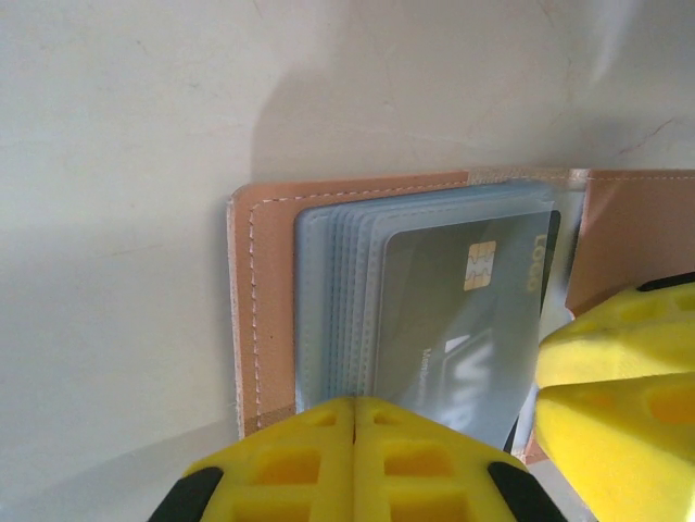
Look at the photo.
As the crow flies, point (218, 236) to the grey credit card at (467, 327) is 6 cm.
The picture puts the grey credit card at (467, 327) at a depth of 10 cm.
The camera is separated from point (100, 210) by 7 cm.
